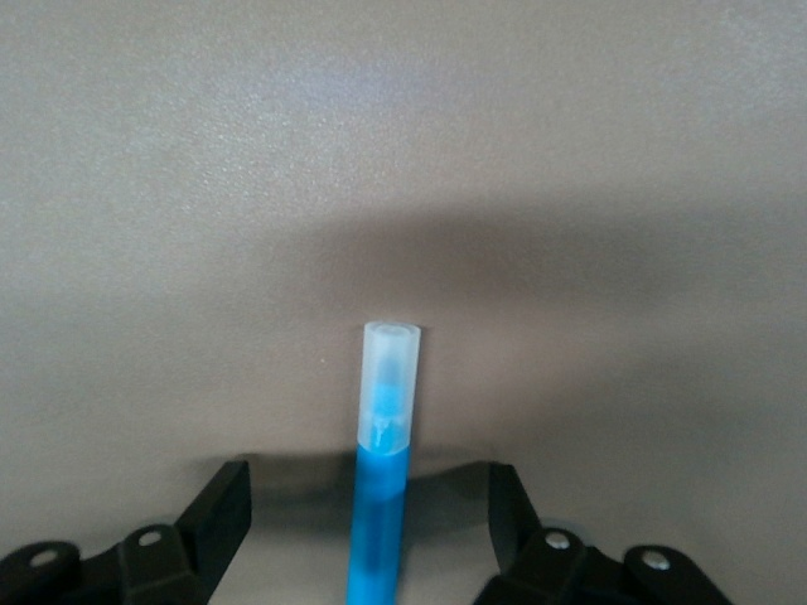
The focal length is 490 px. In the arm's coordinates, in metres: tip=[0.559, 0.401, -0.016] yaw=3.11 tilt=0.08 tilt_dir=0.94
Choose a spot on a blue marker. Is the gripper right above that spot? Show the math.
Blue marker: pixel (381, 493)
Spot straight below the gripper: (374, 482)
Error right in the picture ≈ 0.005 m
Error up in the picture ≈ 0.009 m, after correcting for the viewing angle (in raw pixels, the point is below the landing spot)
Picture right, in the arm's axes = (cos(yaw), sin(yaw)) = (cos(3.11), sin(3.11)) = (-1.000, 0.032)
Picture up, in the arm's axes = (-sin(yaw), cos(yaw)) = (-0.032, -1.000)
Move = error right × picture right + error up × picture up = 0.005 × (-1.000, 0.032) + 0.009 × (-0.032, -1.000) = (-0.005, -0.009) m
New position = tip + move = (0.559, 0.401) + (-0.005, -0.009) = (0.554, 0.392) m
Distance to move = √((-0.005)² + (-0.009)²) = 0.010 m
Lined up (within 0.02 m)? 0.010 < 0.02, so yes
